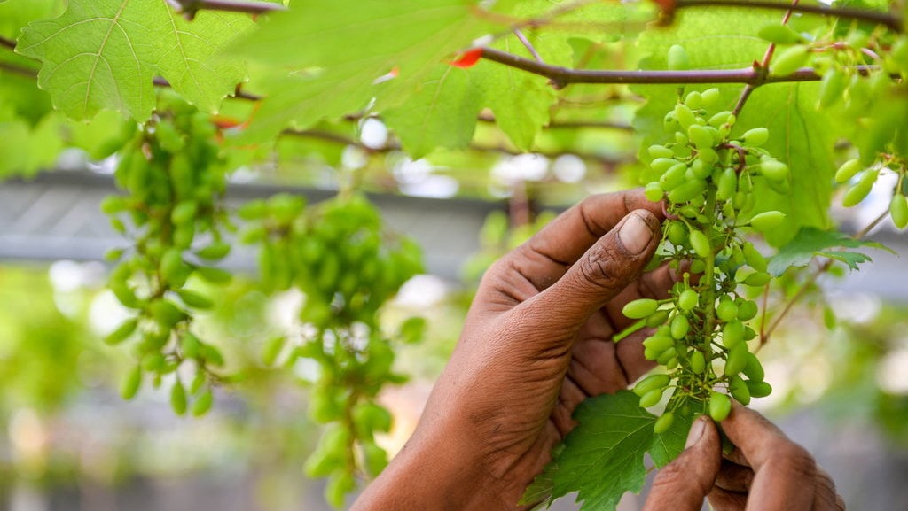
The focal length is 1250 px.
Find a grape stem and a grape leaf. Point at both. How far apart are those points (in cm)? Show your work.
Grape stem: pixel (809, 284), depth ≈ 64.3 cm
Grape leaf: pixel (760, 109), depth ≈ 56.1 cm
Difference across the image ≈ 9.2 cm
Depth difference = 64.3 - 56.1 = 8.2 cm
Straight-line distance = sqrt(difference across the image^2 + depth difference^2) = sqrt(9.2^2 + 8.2^2) = 12.3 cm
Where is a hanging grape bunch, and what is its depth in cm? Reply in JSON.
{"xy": [711, 260], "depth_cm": 47.2}
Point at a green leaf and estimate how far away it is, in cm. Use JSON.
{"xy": [820, 248], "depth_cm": 52.8}
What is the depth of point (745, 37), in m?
0.57
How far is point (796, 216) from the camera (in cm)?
57.5
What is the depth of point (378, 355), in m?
0.72
